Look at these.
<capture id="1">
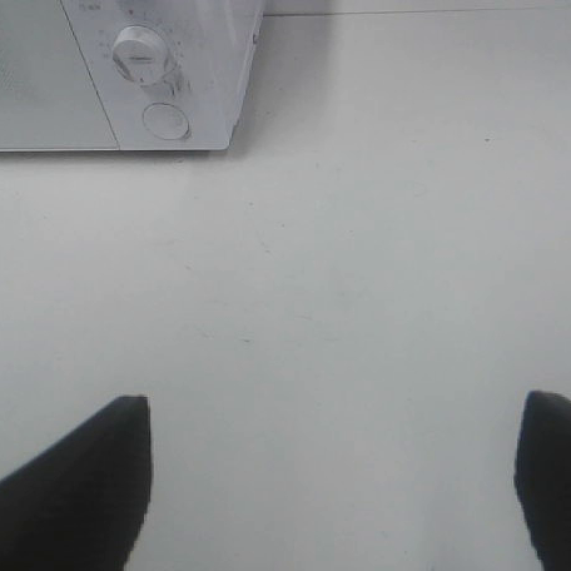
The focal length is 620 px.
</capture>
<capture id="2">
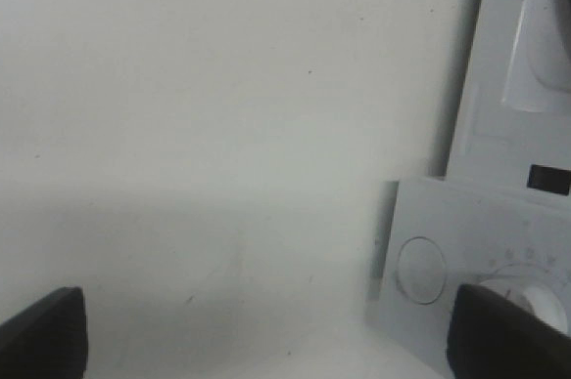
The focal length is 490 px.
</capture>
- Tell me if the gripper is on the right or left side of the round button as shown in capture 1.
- right
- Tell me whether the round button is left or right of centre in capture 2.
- right
